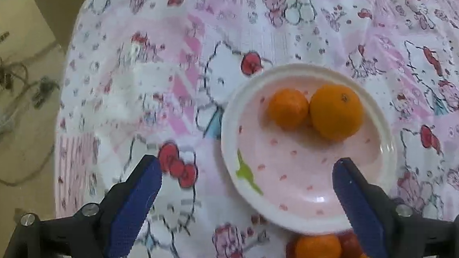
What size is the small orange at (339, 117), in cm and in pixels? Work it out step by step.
Physical size ≈ 6.2 cm
Edge pixels: (322, 85), (349, 136)
Apparent size = √((349 - 322)² + (136 - 85)²) = 58 px
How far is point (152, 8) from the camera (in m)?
0.327
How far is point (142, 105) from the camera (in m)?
0.241
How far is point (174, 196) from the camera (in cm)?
20.3
